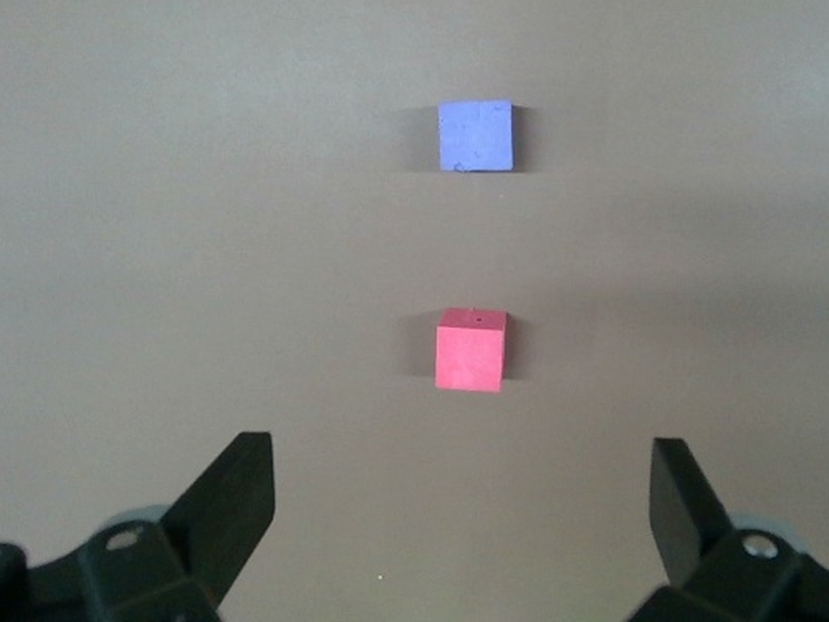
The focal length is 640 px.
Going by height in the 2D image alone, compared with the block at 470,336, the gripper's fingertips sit lower.
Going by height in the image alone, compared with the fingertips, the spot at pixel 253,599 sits lower.
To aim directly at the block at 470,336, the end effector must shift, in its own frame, down.
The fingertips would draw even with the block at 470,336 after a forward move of 410 millimeters.
